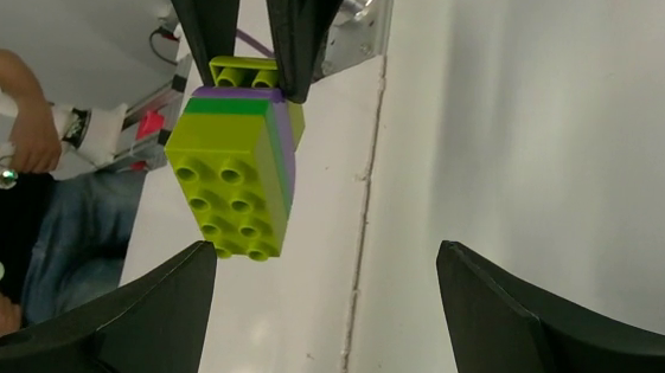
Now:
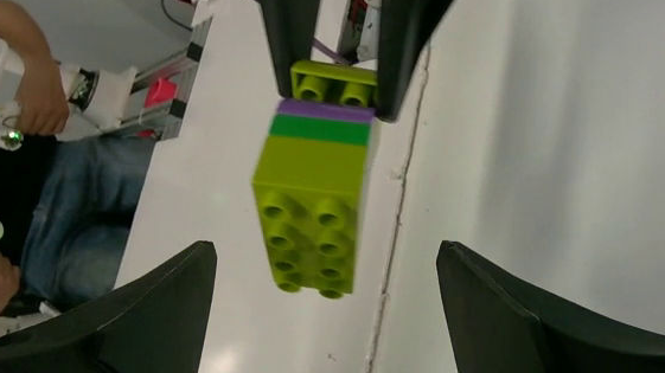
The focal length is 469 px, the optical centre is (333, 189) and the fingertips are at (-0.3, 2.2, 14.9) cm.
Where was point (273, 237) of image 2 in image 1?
[193, 199]
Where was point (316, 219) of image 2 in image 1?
[220, 177]
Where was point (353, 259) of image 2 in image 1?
[270, 220]
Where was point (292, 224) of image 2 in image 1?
[208, 188]
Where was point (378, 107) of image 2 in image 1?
[282, 88]
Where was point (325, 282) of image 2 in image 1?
[247, 242]
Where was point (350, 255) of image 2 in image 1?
[261, 212]
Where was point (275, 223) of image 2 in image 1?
[193, 187]
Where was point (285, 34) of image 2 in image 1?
[200, 33]
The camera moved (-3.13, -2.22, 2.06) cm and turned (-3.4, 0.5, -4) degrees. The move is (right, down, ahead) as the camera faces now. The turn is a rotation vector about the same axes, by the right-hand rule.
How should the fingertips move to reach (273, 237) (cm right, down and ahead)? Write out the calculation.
In image 1: (193, 199)
Lens distortion: small
Without the rotation = (193, 199) rotated by (3.4, -0.5, 4) degrees = (189, 161)
Parallax in x = 189 - 273 = -84 px
Pixels from centre = 189 - 333 = -144 px
Depth = (focal length * move right - pixels from centre * move ahead) / parallax = (469 * (-3.13) - (-144) * 2.06) / (-84) = (-1467.97 - (-296.64)) / (-84) = -1171.33 / (-84) = 13.9 cm
Right of the camera = (x - centre x) * depth / focal length = (273 - 333) * 13.9 / 469 = -1.8 cm
Down from the camera = (y - centre y) * depth / focal length = (237 - 189) * 13.9 / 469 = 1.4 cm
From the fingertips = (right, down, depth) - fingertips = (-1.8, 1.4, 13.9) - (-0.3, 2.2, 14.9) = (-1.5, -0.8, -1.0) cm
Between the fingers? maybe
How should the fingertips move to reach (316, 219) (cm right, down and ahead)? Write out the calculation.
In image 1: (220, 177)
Lens distortion: small
Without the rotation = (220, 177) rotated by (3.4, -0.5, 4) degrees = (217, 141)
Parallax in x = 217 - 316 = -99 px
Pixels from centre = 217 - 333 = -116 px
Depth = (focal length * move right - pixels from centre * move ahead) / parallax = (469 * (-3.13) - (-116) * 2.06) / (-99) = (-1467.97 - (-238.96)) / (-99) = -1229.01 / (-99) = 12.4 cm
Right of the camera = (x - centre x) * depth / focal length = (316 - 333) * 12.4 / 469 = -0.4 cm
Down from the camera = (y - centre y) * depth / focal length = (219 - 189) * 12.4 / 469 = 0.8 cm
From the fingertips = (right, down, depth) - fingertips = (-0.4, 0.8, 12.4) - (-0.3, 2.2, 14.9) = (-0.1, -1.4, -2.5) cm
Between the fingers? no
